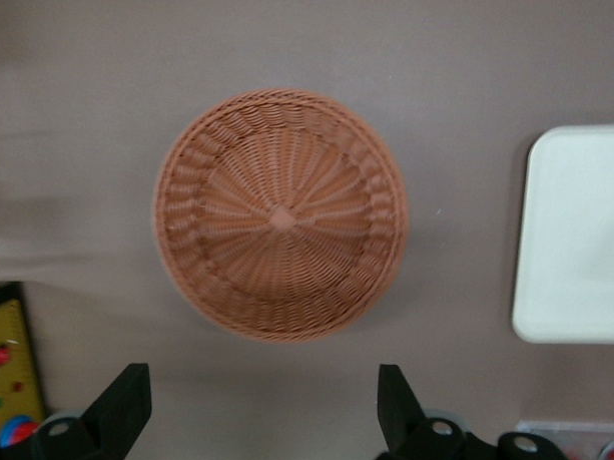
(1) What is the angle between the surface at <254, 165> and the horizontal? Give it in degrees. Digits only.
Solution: 1
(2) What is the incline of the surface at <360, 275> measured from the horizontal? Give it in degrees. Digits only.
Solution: 52
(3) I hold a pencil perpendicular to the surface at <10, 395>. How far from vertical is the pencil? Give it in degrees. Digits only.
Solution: 90
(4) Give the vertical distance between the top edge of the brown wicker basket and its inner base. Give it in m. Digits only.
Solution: 0.048
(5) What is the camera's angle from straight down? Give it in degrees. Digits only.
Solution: 10
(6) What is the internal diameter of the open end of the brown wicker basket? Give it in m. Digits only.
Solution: 0.274
